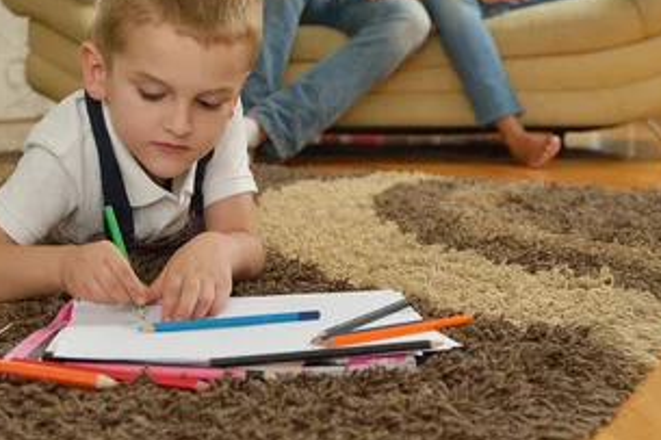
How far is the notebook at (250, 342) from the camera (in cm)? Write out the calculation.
Edges: (44, 352), (446, 334)
Actual size parallel to the image plane ≈ 31.8 cm
Apparent size = √((446 − 44)² + (352 − 334)²) = 402 px
Focal length ≈ 930 px
Distance = focal length × actual size / apparent size = 930 × 31.8 / 402 = 73.6 cm
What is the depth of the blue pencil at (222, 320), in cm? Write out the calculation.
Edges: (145, 328), (320, 315)
Actual size parallel to the image plane ≈ 14.3 cm
Apparent size = √((320 − 145)² + (328 − 315)²) = 175 px
Distance = focal length × actual size / apparent size = 930 × 14.3 / 175 = 76.0 cm
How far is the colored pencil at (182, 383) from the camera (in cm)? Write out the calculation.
Edges: (148, 378), (211, 387)
Actual size parallel to the image plane ≈ 4.5 cm
Apparent size = √((211 − 148)² + (387 − 378)²) = 64 px
Distance = focal length × actual size / apparent size = 930 × 4.5 / 64 = 65.4 cm
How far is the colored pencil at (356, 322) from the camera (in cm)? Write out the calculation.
Edges: (313, 341), (412, 301)
Actual size parallel to the image plane ≈ 8.5 cm
Apparent size = √((412 − 313)² + (341 − 301)²) = 107 px
Distance = focal length × actual size / apparent size = 930 × 8.5 / 107 = 73.9 cm
